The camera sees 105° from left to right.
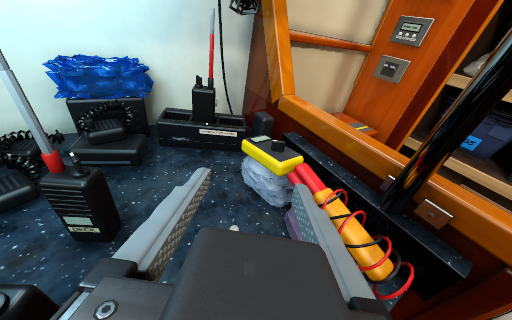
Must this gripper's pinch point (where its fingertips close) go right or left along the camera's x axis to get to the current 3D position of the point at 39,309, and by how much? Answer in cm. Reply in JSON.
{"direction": "left", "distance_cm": 14.8}

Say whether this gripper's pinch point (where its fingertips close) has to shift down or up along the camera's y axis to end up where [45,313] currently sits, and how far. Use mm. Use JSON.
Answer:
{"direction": "down", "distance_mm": 91}

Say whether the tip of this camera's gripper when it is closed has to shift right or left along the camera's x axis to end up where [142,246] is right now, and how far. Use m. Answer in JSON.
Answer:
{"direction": "left", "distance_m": 0.041}

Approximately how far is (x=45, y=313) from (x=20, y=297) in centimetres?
2.8

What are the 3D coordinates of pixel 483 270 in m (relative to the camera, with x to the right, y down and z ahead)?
(0.284, 0.138, 0.248)

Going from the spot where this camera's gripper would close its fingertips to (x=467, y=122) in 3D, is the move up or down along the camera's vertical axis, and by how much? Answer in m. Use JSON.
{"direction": "up", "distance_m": 0.061}

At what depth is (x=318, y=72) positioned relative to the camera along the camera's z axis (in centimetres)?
76.2

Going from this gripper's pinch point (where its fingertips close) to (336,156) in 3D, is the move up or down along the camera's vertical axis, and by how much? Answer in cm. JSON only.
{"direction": "up", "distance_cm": 2.8}

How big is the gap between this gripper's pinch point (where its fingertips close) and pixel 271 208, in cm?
21.5

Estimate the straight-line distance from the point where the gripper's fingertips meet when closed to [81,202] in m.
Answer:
0.196

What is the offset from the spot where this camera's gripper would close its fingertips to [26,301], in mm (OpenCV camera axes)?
(-147, 71, -38)

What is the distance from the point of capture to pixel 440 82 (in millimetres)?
672

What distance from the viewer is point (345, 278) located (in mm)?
80

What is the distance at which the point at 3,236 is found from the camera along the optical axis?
10.12 inches

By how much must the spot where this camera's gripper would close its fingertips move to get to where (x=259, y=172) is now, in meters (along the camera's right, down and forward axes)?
(0.010, 0.002, 0.198)

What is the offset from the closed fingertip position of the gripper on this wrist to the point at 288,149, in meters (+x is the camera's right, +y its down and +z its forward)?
(0.066, -0.041, 0.216)

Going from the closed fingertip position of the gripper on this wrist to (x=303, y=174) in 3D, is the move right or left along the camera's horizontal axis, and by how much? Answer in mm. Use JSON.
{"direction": "right", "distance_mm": 79}

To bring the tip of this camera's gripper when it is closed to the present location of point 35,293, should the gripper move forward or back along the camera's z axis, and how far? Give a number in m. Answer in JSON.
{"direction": "back", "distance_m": 0.032}
